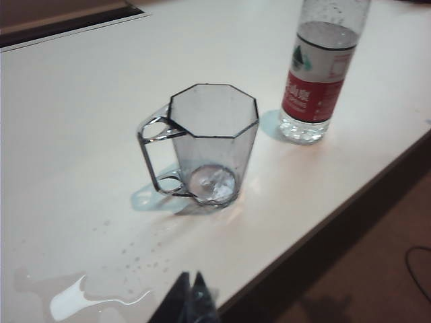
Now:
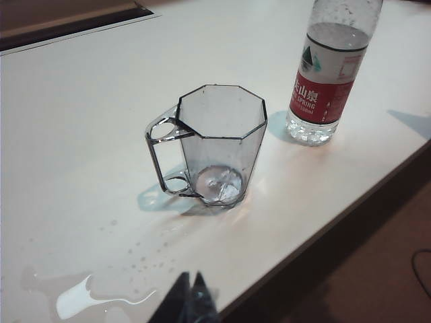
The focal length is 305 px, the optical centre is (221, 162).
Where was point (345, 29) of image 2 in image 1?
[335, 28]
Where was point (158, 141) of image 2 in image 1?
[150, 141]
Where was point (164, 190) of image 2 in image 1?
[157, 190]
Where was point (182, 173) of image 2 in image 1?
[175, 173]
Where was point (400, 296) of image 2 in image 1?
[393, 292]
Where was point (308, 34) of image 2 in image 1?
[298, 33]
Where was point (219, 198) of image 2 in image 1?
[213, 198]
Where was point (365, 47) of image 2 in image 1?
[354, 46]
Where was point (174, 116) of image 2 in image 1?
[165, 116]
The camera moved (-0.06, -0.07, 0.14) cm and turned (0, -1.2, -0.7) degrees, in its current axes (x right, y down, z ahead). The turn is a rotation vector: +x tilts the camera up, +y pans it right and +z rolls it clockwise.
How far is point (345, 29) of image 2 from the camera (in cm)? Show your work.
Same point in image 1: (335, 28)
Lens distortion: small
With the camera's turn undone = (335, 28) rotated by (0, 1.2, 0.7) degrees = (344, 28)
Parallax in x = 344 - 345 = -1 px, too small to triangulate
Estimated depth ≈ 27.6 cm
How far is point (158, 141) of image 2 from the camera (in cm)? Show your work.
Same point in image 1: (150, 141)
Lens distortion: small
With the camera's turn undone = (150, 141) rotated by (0, 1.2, 0.7) degrees = (157, 140)
Parallax in x = 157 - 158 = -1 px, too small to triangulate
Estimated depth ≈ 25.7 cm
